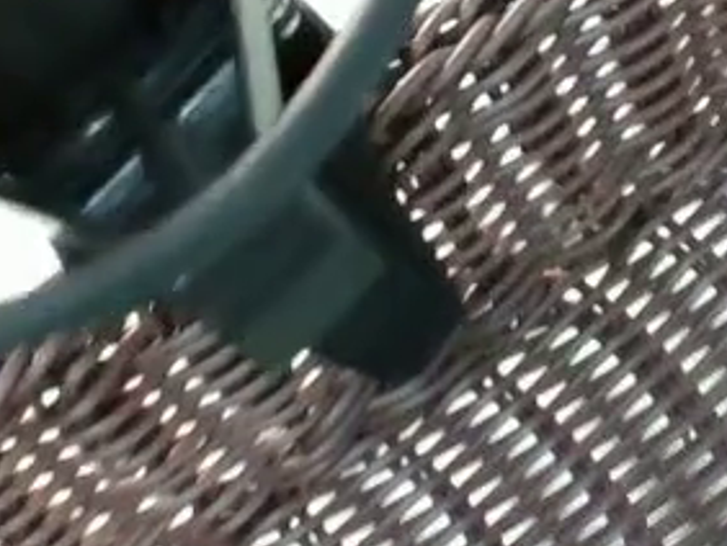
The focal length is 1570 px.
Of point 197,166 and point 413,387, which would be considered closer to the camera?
point 197,166

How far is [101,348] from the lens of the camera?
305 mm

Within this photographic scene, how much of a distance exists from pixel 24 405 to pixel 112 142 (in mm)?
91

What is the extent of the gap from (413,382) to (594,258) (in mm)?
52

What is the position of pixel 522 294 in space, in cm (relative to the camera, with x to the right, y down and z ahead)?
(3.6, 0.5, 35.8)

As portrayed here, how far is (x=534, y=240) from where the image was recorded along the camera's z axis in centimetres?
35.0

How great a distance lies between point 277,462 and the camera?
34.8cm

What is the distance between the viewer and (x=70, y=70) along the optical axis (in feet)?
0.743

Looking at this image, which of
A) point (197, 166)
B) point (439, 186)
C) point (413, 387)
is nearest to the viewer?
point (197, 166)

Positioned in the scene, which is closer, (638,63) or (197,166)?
(197,166)

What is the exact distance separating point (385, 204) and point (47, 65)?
71 millimetres

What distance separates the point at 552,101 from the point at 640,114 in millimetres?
28

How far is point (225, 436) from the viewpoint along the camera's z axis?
0.337 metres

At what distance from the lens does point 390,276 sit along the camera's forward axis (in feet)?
0.903

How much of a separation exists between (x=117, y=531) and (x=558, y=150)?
124mm

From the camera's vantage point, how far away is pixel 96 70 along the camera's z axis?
9.01 inches

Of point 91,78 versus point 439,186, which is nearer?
point 91,78

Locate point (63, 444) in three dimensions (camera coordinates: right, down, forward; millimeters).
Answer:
(-59, 34, 316)

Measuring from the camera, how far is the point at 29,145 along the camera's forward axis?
9.01 inches

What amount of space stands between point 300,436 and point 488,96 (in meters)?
0.088

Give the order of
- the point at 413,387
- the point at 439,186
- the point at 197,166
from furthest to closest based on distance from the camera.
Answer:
the point at 413,387, the point at 439,186, the point at 197,166

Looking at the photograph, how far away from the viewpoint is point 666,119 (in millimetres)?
346

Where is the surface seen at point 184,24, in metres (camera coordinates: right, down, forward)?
(-0.026, -0.036, 0.233)
